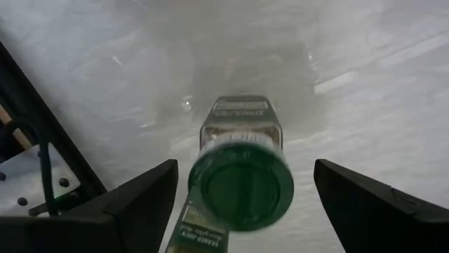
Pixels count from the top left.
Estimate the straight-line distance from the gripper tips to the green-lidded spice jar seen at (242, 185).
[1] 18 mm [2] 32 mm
[1] 18 mm

